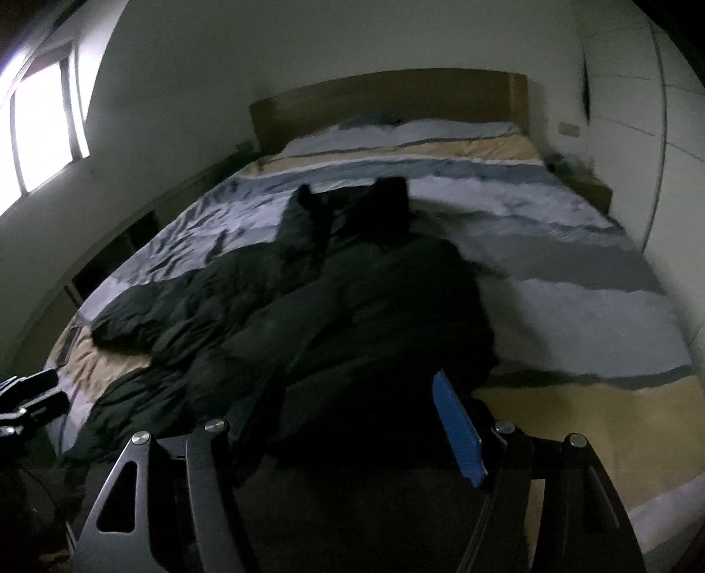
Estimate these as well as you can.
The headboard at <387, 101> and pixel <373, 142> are thirty-nine centimetres apart.
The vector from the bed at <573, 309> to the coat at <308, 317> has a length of thirty-eight centimetres.
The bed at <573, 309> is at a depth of thirty-one centimetres.
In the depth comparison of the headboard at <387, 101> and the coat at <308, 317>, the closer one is the coat.
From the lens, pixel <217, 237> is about seventy-five centimetres away.
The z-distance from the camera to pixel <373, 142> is one hundred twenty-eight centimetres.
